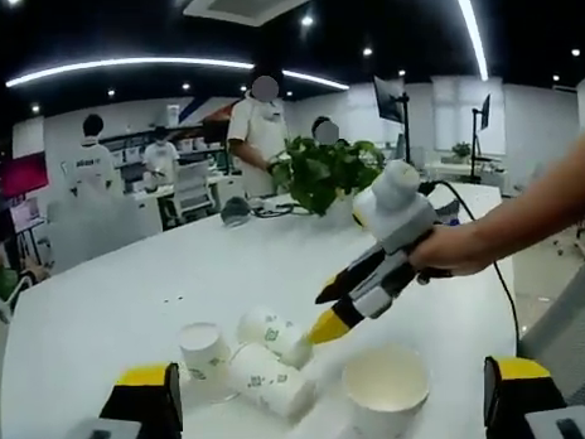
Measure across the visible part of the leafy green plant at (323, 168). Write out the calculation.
Real size ≈ 25.6 cm
Edge pixels: (297, 200), (346, 141)
Apparent size = √((346 - 297)² + (200 - 141)²) = 77 px
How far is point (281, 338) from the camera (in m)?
0.31
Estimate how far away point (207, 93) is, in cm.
498.8
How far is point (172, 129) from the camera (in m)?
4.27
